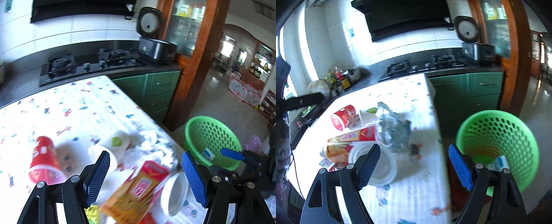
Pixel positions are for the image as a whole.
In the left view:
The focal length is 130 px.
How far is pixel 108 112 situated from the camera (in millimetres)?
426

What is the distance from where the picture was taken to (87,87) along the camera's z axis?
53.7cm

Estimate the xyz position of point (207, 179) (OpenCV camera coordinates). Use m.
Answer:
(0.047, 0.046, 0.070)

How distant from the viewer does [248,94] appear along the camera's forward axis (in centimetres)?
265.9

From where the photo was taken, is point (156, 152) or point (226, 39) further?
point (226, 39)

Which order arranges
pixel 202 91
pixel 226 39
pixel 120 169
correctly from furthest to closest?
1. pixel 226 39
2. pixel 202 91
3. pixel 120 169

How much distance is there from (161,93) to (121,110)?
29.81 inches

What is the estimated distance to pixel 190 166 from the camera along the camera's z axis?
91 millimetres

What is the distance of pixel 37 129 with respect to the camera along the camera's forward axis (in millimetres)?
317

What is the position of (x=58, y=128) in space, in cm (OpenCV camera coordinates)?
(-24.4, 4.6, 33.8)

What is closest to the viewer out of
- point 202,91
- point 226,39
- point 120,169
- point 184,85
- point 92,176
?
point 92,176

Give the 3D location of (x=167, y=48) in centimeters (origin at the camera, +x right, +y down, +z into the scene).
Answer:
(22.1, -50.3, 90.7)

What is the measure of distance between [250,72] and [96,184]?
17.323ft

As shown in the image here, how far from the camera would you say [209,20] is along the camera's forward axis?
0.728 m

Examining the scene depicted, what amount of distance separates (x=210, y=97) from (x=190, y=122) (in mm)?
2490

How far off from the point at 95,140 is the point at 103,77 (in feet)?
1.329

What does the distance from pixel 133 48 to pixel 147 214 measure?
1.386 meters

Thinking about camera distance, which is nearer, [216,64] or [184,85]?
[184,85]

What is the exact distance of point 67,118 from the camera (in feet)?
1.230

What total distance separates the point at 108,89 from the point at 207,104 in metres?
2.176

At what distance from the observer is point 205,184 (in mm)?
65

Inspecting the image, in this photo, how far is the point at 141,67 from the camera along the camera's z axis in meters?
0.883

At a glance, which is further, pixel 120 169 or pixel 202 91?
pixel 202 91
